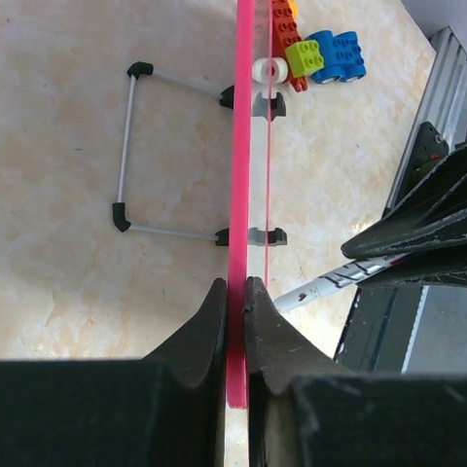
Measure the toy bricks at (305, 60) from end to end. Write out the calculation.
True size ~ 3.7 cm
Edge pixels: (299, 40), (310, 75)
Apparent size = sqrt((310 - 299)**2 + (75 - 40)**2) = 37 px
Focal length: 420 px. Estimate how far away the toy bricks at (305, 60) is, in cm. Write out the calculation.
Depth = focal length * true size / apparent size = 420 * 3.7 / 37 = 42.0 cm
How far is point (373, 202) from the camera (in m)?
0.57
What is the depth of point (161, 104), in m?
0.40
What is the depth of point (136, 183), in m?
0.38
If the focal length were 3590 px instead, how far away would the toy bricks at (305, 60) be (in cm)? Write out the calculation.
Depth = focal length * true size / apparent size = 3590 * 3.7 / 37 = 359.0 cm
